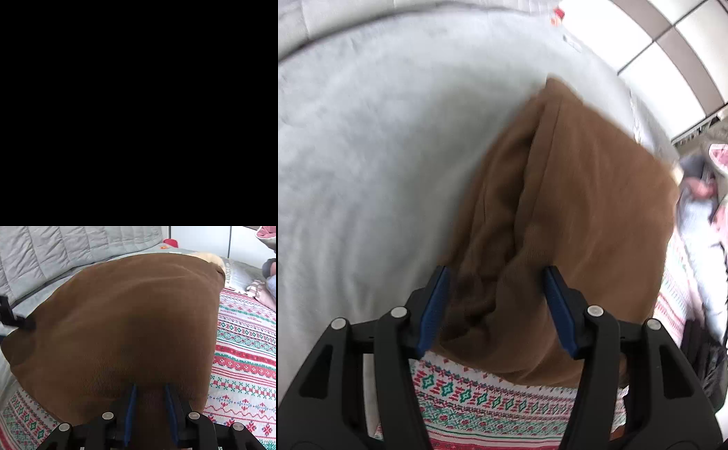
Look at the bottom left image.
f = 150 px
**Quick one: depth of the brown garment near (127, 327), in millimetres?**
127 millimetres

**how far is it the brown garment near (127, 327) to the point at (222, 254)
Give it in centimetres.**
202.0 centimetres

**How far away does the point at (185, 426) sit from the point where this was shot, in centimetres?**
6.3 centimetres

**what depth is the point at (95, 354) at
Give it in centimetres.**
12.4 centimetres

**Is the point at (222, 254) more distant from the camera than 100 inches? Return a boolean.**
False

